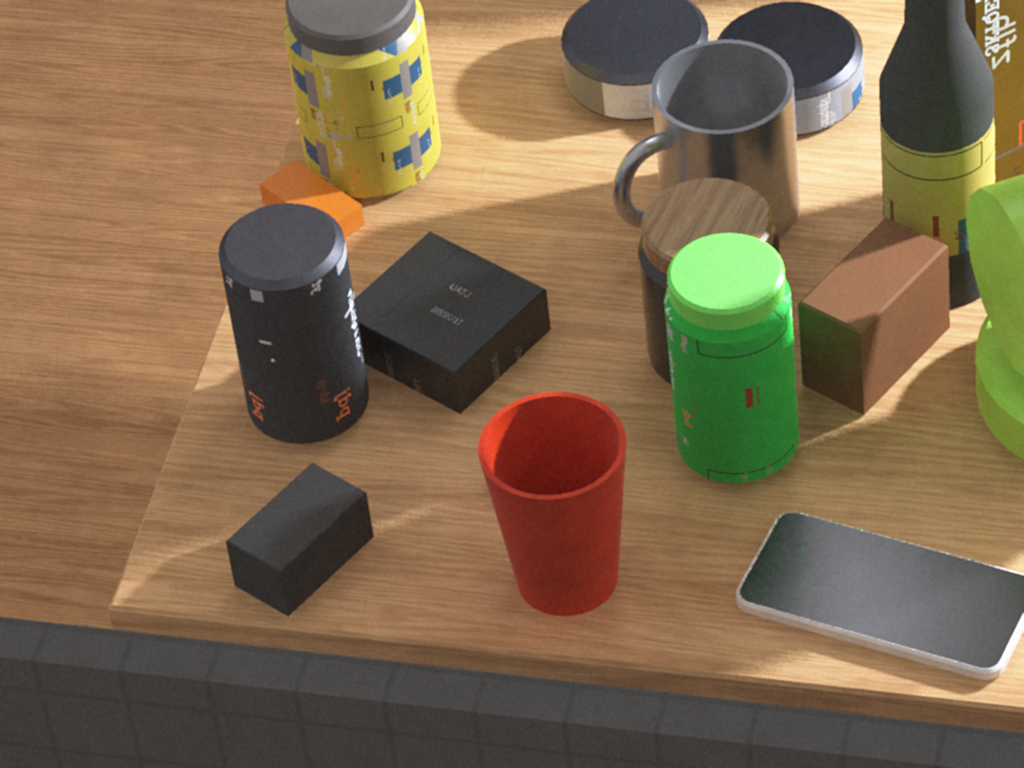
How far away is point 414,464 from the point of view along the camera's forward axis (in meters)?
2.238

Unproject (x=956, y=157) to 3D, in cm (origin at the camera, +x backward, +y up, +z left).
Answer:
(-220.7, 11.9, -23.3)

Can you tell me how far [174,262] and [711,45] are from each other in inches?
55.06

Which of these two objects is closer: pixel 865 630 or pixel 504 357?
pixel 865 630

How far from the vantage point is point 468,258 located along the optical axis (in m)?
2.300

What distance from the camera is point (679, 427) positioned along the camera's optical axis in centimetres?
219.8

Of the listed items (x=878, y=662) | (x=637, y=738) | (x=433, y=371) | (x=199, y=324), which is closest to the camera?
(x=637, y=738)

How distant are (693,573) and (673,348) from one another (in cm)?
11.6

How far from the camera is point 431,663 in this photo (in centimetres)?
216.0

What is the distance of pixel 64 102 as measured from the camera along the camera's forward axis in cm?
381.9

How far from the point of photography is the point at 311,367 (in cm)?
221.2

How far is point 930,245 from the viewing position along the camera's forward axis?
222.9cm

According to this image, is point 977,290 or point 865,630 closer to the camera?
point 865,630

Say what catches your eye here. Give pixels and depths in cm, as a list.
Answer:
- jar [731,358]: 213.5 cm
- block [312,193]: 237.3 cm

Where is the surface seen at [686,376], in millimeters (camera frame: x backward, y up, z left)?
(-2158, 4, -89)

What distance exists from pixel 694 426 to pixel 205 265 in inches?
59.75

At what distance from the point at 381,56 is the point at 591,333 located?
0.191 metres

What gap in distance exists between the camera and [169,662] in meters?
1.608
